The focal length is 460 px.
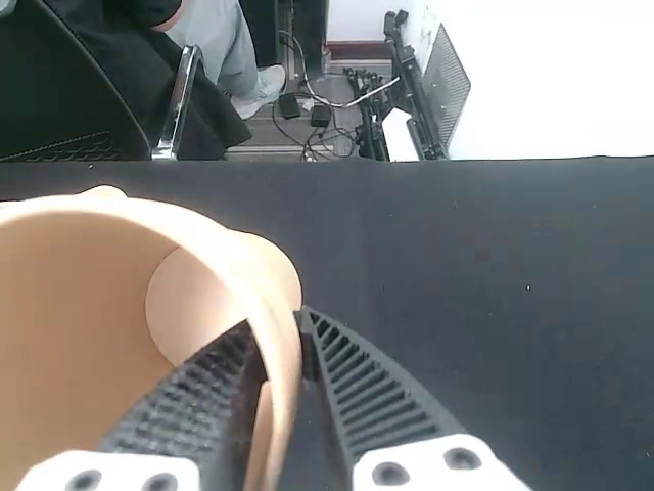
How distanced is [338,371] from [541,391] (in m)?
0.315

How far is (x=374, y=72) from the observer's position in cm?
168.6

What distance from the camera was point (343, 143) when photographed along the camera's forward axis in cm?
151.4

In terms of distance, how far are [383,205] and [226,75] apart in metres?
0.974

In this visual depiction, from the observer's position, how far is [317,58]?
1756mm

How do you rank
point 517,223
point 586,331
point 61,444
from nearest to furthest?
point 61,444 → point 586,331 → point 517,223

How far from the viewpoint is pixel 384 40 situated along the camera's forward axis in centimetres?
169.5

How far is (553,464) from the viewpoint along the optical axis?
12.98 inches

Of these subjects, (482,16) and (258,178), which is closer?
(258,178)

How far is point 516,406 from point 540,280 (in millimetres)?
113

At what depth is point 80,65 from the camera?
49.2 cm

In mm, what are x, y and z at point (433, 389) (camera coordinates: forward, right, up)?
(355, 86, -115)

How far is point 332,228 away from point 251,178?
3.81 inches

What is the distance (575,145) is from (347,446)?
2.807ft

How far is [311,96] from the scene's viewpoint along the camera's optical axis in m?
1.643

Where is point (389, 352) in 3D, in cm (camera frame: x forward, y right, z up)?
(36.9, 5.5, -9.0)

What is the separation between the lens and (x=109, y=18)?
653 millimetres

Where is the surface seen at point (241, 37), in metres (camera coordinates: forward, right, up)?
(1.214, -0.207, 0.524)

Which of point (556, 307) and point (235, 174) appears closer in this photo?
point (556, 307)

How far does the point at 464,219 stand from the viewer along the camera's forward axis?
435 millimetres

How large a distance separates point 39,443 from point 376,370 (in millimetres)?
102

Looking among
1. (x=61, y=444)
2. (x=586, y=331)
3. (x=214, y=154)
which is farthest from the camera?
(x=214, y=154)

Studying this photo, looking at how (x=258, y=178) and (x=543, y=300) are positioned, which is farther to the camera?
(x=258, y=178)
